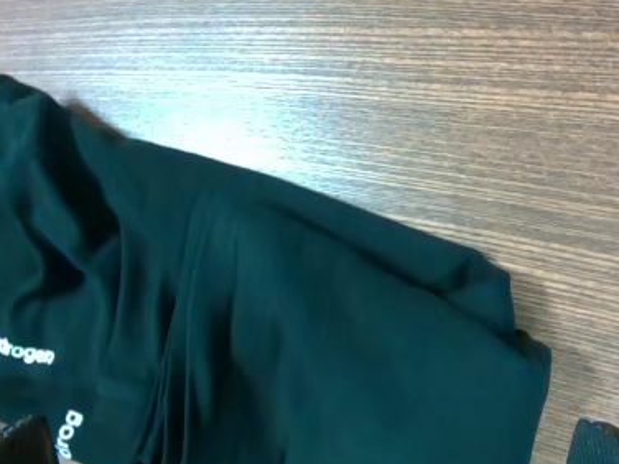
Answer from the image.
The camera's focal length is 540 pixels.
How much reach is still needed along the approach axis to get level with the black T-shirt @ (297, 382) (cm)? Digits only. 13.3
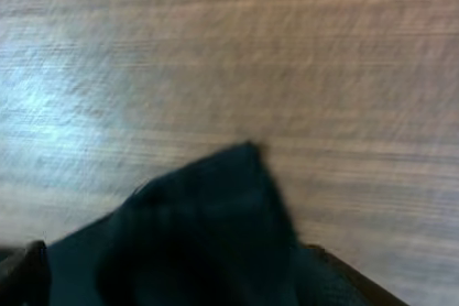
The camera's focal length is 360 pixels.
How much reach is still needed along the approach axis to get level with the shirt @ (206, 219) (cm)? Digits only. 2.6
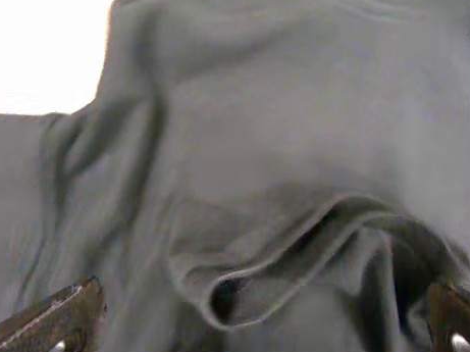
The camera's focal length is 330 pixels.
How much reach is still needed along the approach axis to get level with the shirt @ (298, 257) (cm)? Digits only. 5.3
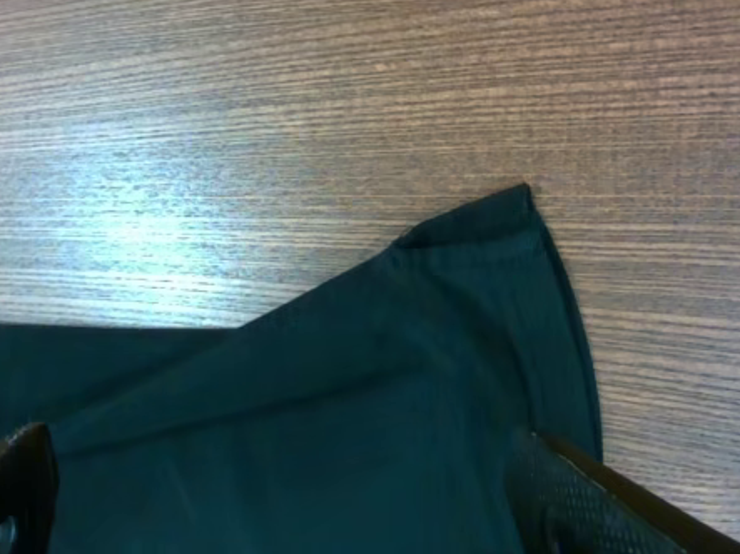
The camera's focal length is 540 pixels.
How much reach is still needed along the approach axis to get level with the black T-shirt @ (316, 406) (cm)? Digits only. 8.4
